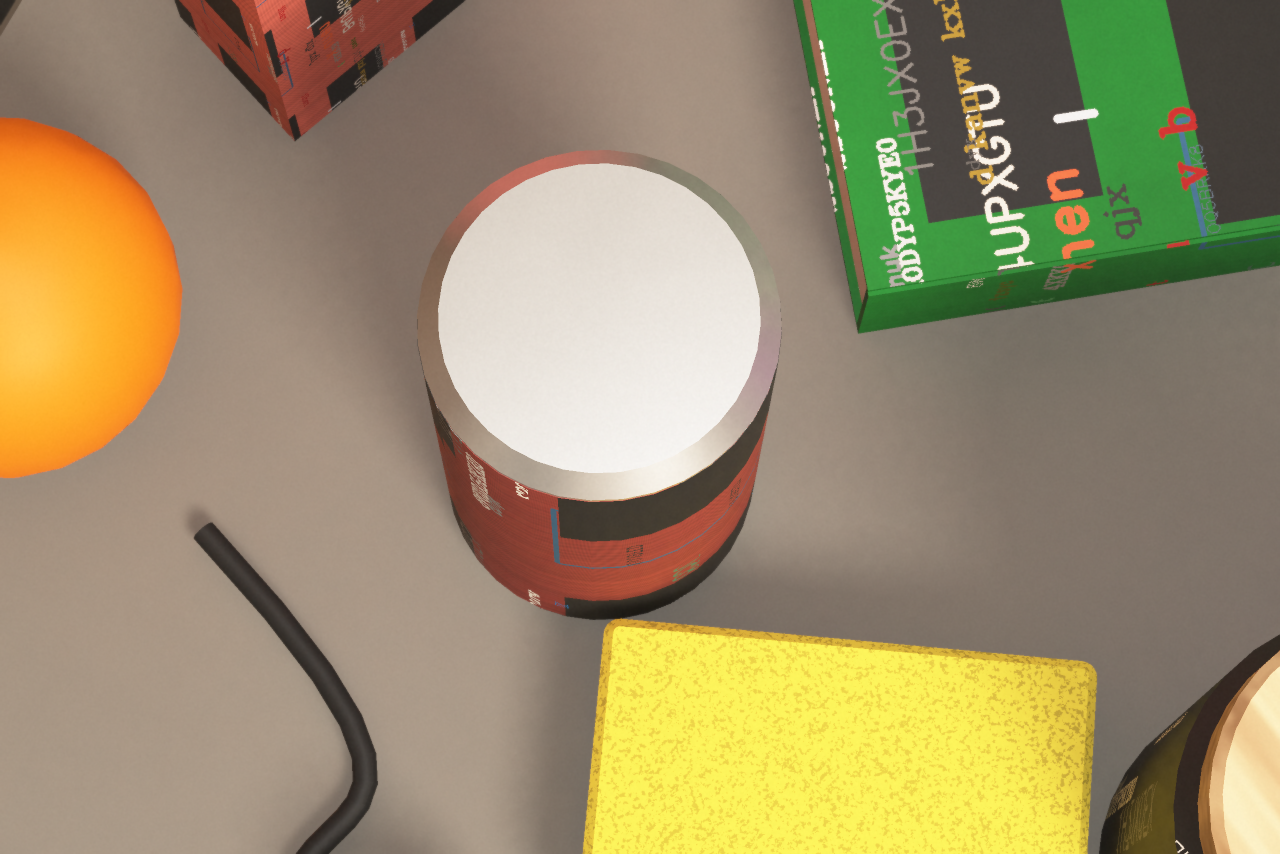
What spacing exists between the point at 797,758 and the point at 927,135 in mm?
136

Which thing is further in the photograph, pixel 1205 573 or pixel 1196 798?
pixel 1205 573

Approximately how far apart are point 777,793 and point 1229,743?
0.117 meters

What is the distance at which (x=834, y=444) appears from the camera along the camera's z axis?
0.684 meters

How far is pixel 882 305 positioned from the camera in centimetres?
67.1

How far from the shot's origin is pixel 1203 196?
2.189 feet

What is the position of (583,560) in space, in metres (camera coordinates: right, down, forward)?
(-0.011, 0.026, 0.610)

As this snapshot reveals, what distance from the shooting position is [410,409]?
685 millimetres

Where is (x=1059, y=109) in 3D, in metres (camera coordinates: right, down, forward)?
(0.090, -0.068, 0.672)

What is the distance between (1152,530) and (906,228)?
0.086 meters

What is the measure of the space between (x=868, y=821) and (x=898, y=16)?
173mm

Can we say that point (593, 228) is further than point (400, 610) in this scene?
No

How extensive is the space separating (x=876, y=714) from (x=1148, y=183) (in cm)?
12.8

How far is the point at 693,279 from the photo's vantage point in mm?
565

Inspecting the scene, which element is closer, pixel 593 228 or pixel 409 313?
pixel 593 228

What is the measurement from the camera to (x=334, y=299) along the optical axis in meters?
0.691

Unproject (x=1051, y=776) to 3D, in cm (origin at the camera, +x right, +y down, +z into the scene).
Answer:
(8.4, 7.1, 64.0)

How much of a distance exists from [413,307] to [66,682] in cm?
11.1

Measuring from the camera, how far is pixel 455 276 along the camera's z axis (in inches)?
22.23

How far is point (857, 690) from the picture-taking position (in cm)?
64.4

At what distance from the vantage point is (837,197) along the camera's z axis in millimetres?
696
